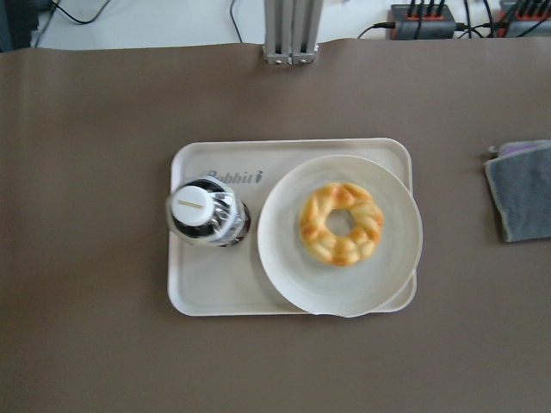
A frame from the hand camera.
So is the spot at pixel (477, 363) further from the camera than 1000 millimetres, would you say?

no

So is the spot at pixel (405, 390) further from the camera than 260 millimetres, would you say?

yes

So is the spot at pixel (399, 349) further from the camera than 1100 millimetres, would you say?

no

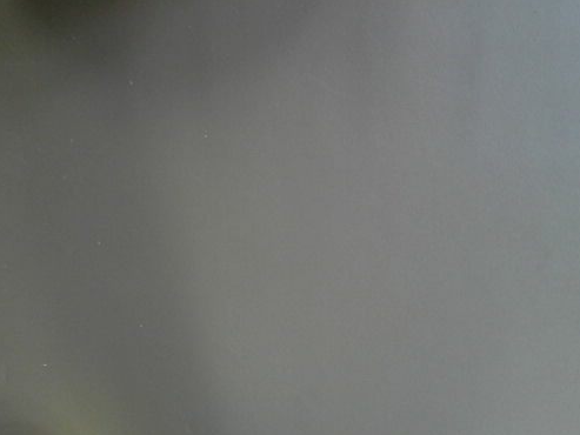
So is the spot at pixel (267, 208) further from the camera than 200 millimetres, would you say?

yes

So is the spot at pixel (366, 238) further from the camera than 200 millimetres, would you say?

yes

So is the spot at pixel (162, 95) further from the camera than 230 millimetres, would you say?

yes

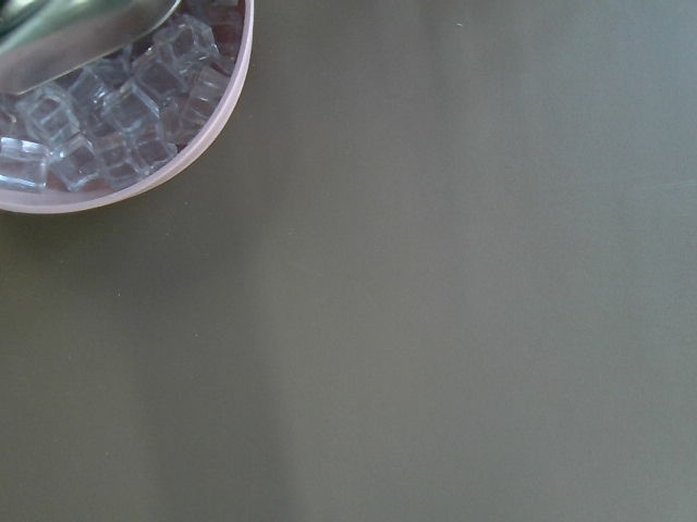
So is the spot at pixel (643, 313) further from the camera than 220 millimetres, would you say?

yes

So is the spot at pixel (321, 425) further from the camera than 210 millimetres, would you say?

yes

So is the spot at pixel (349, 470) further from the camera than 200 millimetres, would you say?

yes

